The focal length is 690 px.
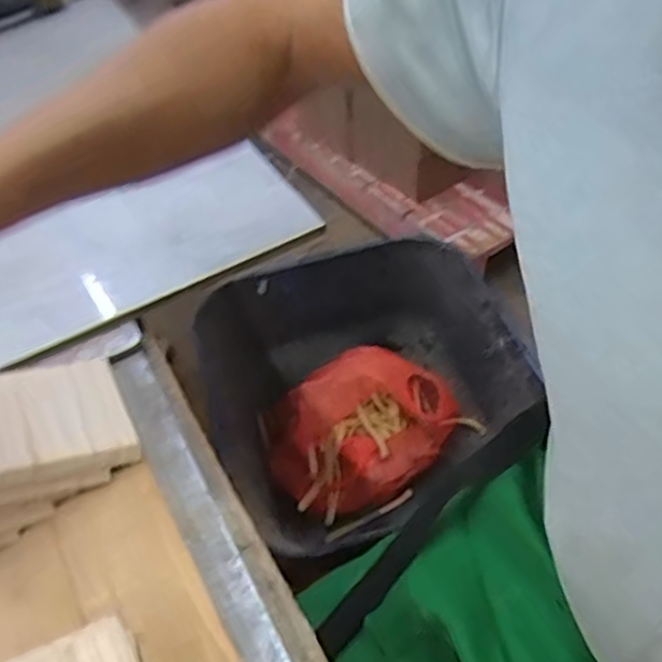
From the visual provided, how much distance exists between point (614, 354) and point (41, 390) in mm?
381

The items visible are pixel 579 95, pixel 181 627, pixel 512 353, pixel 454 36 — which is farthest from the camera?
pixel 512 353

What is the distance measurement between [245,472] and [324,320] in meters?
0.381

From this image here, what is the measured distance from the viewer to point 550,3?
24.2 centimetres

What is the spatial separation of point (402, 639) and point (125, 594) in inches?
7.01

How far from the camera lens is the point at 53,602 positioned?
38.0 cm

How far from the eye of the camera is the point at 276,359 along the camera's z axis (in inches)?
53.54

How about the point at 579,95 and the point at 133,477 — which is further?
the point at 133,477

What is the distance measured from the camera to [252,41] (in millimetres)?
373

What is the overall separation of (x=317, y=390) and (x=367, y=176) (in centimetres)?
66.9

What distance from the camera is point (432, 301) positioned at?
146.3 cm

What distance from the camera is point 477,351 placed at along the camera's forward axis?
49.53 inches

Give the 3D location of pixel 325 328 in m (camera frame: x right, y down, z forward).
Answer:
(-0.012, -0.005, 1.392)

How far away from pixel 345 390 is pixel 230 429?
0.691 ft

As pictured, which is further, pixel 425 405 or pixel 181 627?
pixel 425 405

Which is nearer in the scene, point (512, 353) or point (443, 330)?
point (512, 353)

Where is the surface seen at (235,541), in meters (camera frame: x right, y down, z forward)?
(-0.056, 0.124, 0.410)

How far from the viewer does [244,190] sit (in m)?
0.598

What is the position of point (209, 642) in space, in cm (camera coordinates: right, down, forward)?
(-6.3, 16.1, 35.9)

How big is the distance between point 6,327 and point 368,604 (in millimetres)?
332

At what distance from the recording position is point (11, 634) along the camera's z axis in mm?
366

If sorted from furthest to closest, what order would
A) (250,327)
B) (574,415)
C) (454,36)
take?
(250,327) > (454,36) > (574,415)

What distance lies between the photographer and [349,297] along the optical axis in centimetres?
138.8
